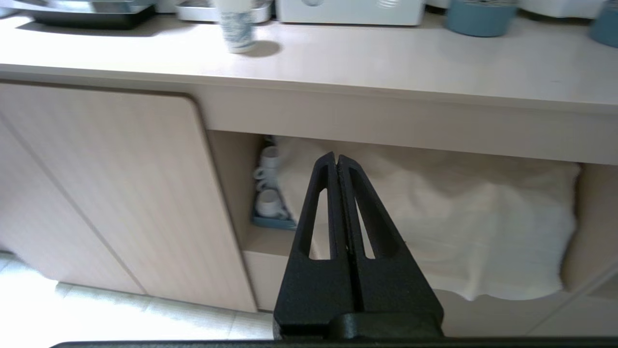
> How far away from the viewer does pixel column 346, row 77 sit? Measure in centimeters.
It's 46.8 centimetres away.
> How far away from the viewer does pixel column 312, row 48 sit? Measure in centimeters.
It's 54.7 centimetres away.
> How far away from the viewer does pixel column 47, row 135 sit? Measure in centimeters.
It's 61.1 centimetres away.
